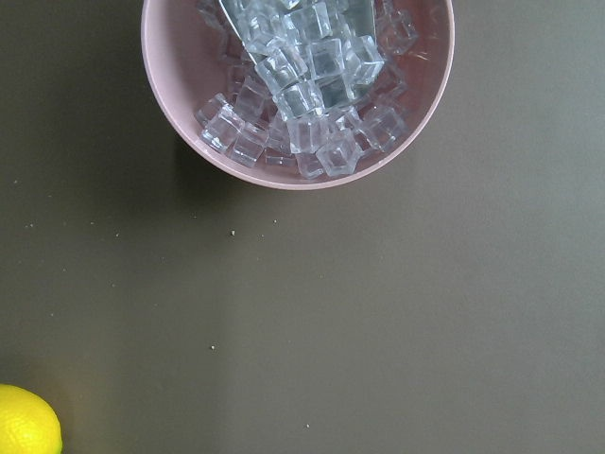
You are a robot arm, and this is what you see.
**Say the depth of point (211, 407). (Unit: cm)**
Approx. 38.0 centimetres.

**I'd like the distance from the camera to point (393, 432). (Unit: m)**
Approx. 0.382 metres.

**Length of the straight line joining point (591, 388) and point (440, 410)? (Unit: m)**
Approx. 0.134 metres.

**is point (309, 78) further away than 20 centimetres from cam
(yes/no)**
Yes.

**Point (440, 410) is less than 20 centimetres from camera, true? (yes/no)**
No.

